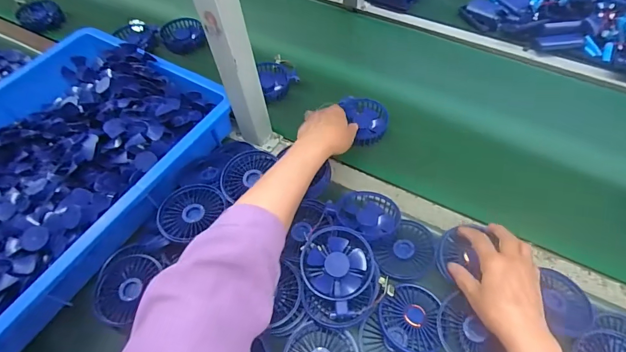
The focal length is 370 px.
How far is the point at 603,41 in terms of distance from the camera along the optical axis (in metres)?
0.678

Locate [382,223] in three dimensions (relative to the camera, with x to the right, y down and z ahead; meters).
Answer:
(0.099, 0.066, 0.515)

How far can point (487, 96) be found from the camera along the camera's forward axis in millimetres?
679

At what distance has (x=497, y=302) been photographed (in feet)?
1.272

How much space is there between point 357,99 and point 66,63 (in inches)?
20.62

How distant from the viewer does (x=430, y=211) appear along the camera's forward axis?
541 mm

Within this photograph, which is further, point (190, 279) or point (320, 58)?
point (320, 58)

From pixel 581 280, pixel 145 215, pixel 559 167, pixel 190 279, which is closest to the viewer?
pixel 190 279

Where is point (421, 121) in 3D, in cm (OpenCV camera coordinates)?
(21.3, -10.7, 71.2)

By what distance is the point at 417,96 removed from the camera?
707 mm

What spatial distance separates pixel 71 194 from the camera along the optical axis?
52.7 cm

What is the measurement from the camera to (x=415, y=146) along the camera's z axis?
0.718 meters

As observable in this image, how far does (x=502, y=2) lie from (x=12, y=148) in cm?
94.2

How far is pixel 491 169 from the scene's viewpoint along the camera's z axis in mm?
696

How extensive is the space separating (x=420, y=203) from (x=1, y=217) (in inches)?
22.36

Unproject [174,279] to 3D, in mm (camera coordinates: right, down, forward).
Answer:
(-114, 87, 324)

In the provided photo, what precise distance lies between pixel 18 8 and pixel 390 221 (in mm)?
898

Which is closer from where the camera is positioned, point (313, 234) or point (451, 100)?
point (313, 234)

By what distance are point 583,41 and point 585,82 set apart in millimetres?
136

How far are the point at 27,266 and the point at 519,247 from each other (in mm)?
589

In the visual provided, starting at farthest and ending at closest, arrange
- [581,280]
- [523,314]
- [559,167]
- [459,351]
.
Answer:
[559,167] → [581,280] → [459,351] → [523,314]

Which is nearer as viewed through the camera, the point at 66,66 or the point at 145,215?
the point at 145,215

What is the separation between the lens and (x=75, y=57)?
70.0cm
